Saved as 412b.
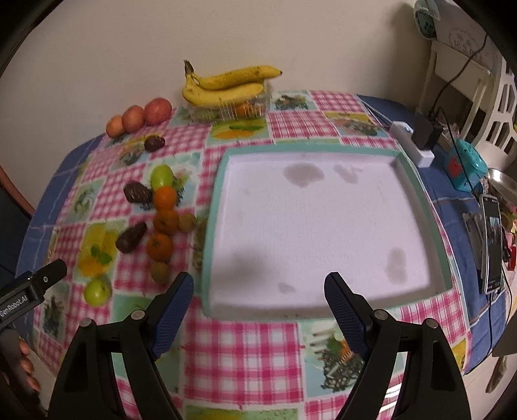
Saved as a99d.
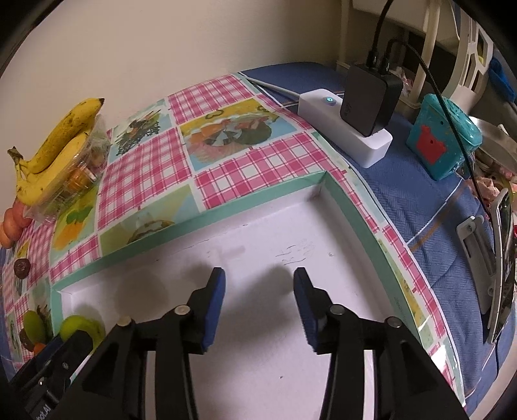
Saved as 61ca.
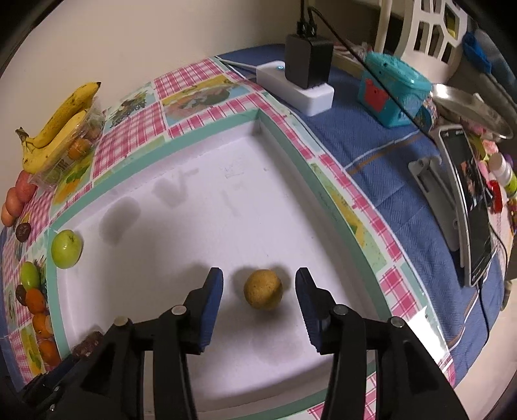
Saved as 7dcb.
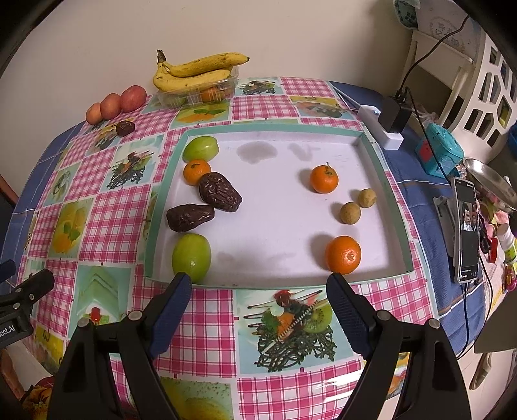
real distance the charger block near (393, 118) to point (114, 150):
53.1 cm
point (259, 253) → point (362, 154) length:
22.6 cm
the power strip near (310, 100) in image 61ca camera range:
18.8 cm
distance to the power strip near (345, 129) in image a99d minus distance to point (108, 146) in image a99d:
-6.5 cm
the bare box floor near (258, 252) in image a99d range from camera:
14.1 cm
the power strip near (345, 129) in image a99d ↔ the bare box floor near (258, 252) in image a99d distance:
14.4 cm
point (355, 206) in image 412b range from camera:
23.9 cm
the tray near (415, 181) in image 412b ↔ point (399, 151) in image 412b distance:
5.9 cm
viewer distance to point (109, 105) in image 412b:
41.3 cm
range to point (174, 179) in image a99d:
17.4 cm
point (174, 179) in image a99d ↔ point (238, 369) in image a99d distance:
16.8 cm
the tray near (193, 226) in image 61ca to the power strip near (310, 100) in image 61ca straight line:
18.2 cm
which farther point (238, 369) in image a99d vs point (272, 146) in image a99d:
Point (272, 146) in image a99d
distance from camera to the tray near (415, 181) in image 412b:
22.5 cm
